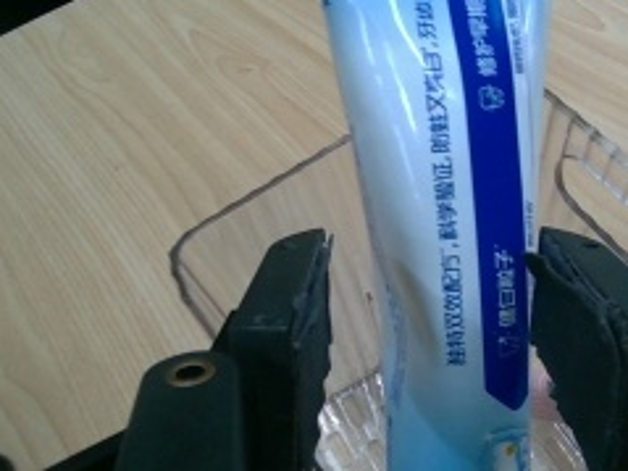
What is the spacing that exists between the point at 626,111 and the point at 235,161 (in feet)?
0.641

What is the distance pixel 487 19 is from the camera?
8.2 centimetres

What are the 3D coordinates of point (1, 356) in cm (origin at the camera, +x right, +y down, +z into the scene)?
(-13.0, 5.1, 25.5)

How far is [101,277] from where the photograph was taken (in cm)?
26.8

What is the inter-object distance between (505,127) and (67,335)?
0.223 meters

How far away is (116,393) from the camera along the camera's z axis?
23.2 centimetres

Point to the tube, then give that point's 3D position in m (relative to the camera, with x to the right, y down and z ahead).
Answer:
(445, 190), at (0.020, -0.007, 0.086)

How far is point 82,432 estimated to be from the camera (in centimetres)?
22.5

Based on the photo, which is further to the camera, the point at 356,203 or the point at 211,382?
the point at 356,203

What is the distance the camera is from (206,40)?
1.199 feet

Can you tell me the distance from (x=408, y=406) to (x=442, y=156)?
0.162 ft

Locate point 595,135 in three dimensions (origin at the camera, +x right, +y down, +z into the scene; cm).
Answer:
(5.9, -2.1, 11.4)

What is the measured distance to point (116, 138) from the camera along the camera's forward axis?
0.325m

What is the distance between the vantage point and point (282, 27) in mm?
359

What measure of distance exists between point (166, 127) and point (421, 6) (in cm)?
25.8

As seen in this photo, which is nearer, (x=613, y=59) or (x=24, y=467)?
(x=24, y=467)

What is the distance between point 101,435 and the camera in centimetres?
22.3

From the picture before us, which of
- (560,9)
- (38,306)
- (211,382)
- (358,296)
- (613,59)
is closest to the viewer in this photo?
(211,382)
